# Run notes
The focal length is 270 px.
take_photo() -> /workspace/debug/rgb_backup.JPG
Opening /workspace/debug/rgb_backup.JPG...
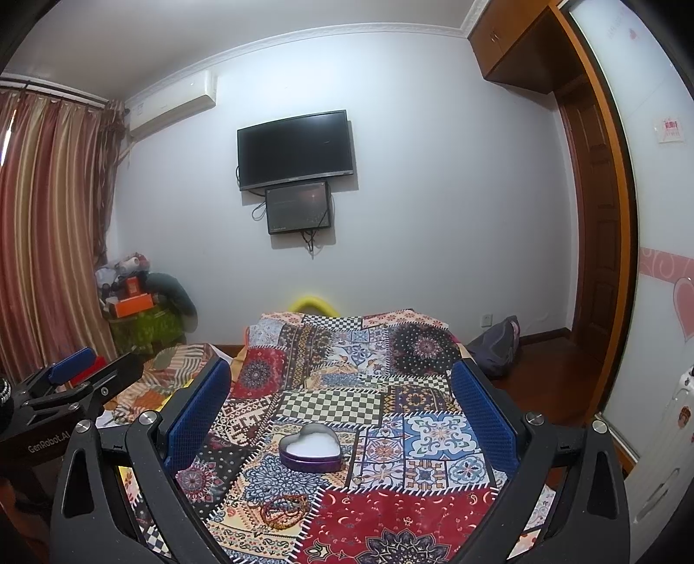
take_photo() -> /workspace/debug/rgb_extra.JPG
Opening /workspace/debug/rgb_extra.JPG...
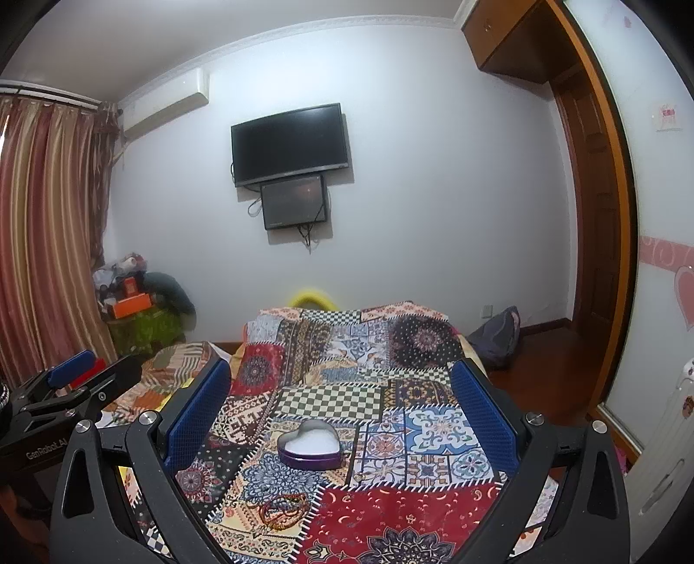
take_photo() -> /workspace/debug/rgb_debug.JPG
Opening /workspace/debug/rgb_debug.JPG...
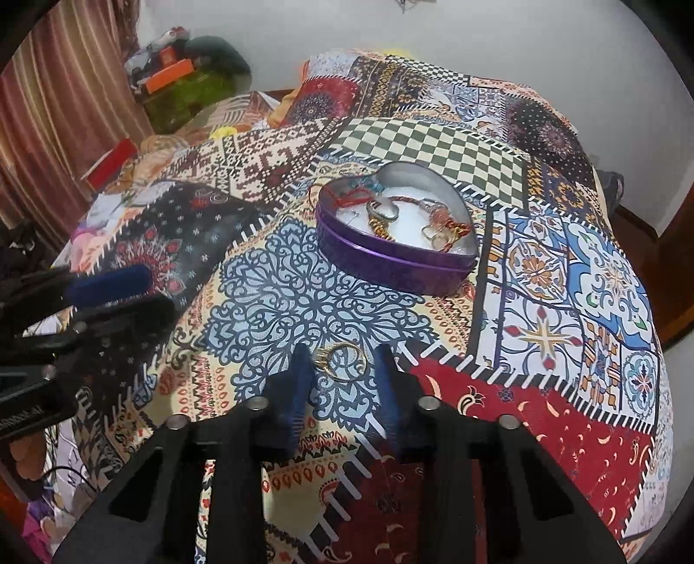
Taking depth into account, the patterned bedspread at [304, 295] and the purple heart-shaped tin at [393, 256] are 5 centimetres apart.
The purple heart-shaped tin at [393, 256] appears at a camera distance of 14 centimetres.
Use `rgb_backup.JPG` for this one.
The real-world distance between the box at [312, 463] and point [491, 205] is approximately 178 centimetres.
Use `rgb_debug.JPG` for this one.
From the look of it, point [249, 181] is 26 centimetres from the camera.
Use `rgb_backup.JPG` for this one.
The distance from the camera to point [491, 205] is 152 centimetres.
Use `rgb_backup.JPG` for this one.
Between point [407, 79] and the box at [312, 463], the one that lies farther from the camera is point [407, 79].
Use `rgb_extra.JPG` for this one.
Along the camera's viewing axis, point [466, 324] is 173 centimetres out.
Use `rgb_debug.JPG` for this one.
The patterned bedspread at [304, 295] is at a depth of 15 centimetres.
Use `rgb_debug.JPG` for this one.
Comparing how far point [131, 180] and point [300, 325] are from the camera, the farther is point [131, 180].
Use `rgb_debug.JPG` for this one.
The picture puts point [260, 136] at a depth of 28 centimetres.
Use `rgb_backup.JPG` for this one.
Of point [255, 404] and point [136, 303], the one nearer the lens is point [255, 404].
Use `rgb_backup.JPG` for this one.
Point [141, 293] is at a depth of 142 centimetres.
